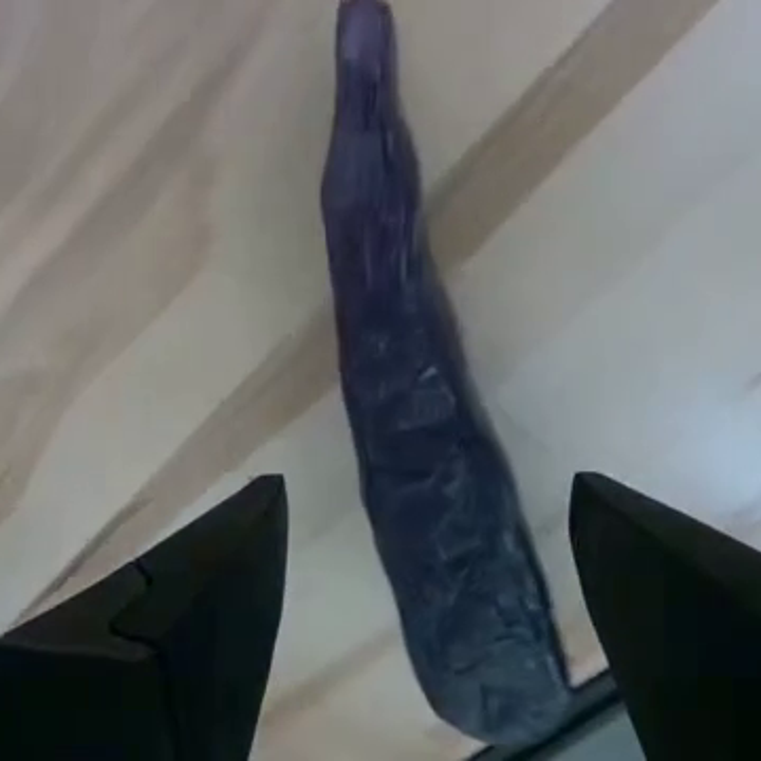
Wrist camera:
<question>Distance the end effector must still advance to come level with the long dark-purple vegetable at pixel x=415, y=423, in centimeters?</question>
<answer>Approximately 2.5 centimeters.</answer>
